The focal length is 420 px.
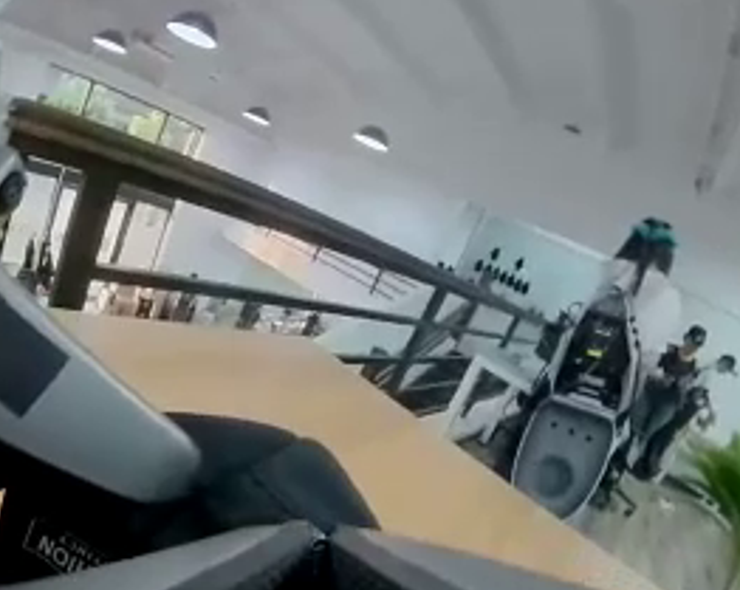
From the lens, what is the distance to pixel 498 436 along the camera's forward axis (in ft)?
10.40

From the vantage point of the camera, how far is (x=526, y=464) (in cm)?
146.9

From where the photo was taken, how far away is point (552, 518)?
594 millimetres

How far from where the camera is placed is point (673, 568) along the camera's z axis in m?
2.28

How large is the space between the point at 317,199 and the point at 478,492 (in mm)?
6335

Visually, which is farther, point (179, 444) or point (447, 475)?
point (447, 475)

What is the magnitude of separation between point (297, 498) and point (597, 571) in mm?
587

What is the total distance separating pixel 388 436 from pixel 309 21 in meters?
5.57

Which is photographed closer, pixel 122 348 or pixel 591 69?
pixel 122 348

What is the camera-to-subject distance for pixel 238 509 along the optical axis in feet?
0.34

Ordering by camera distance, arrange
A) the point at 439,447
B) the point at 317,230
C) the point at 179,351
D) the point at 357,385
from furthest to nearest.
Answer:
the point at 317,230 > the point at 357,385 > the point at 439,447 > the point at 179,351

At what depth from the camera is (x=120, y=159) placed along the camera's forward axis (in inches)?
23.58

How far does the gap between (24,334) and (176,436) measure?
0.155 feet

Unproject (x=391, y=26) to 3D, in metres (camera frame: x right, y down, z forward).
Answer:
(0.296, -3.095, 4.530)

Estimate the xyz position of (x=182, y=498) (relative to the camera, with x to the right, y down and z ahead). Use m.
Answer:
(-0.051, 0.056, 0.103)

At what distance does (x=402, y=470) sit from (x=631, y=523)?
3.26 m

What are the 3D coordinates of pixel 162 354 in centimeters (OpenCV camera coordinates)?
(-29.1, 8.2, 54.9)

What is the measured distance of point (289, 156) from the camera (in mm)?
6582

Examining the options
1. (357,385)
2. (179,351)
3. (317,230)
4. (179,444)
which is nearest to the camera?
(179,444)

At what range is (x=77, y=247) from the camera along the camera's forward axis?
61.6cm

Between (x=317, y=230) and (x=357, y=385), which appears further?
(x=317, y=230)

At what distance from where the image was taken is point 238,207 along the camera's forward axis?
833 millimetres

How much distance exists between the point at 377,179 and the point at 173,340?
20.251 feet
